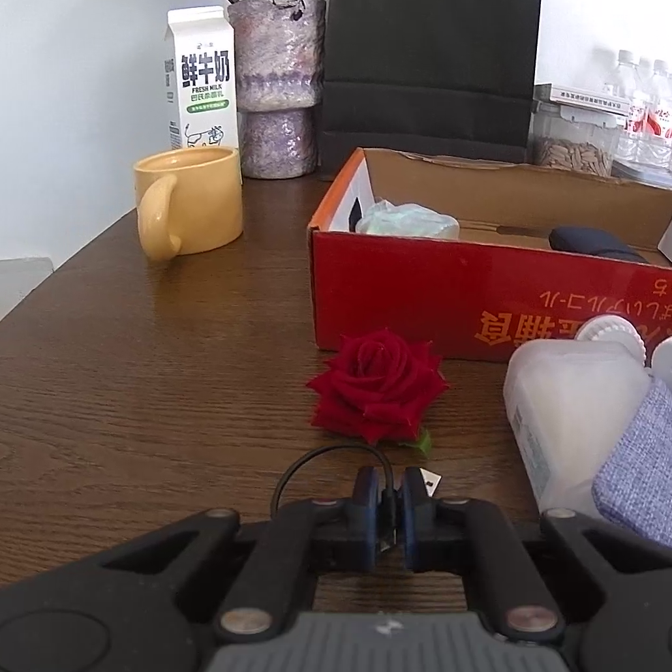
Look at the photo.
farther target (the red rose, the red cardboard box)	the red cardboard box
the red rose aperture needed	50 millimetres
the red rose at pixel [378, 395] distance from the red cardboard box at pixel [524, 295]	95 millimetres
